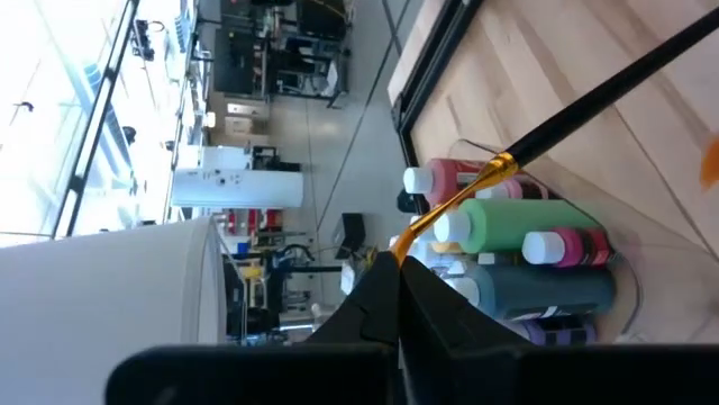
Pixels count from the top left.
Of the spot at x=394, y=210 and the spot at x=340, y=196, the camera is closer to the spot at x=394, y=210.
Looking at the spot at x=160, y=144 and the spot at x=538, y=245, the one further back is the spot at x=160, y=144.
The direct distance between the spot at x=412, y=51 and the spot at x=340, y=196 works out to 390 cm.
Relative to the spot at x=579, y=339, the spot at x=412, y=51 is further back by 42 cm.
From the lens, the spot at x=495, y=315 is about 30 cm away.
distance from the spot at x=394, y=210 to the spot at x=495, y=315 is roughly 276 cm
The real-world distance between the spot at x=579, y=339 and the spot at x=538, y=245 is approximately 12 cm.
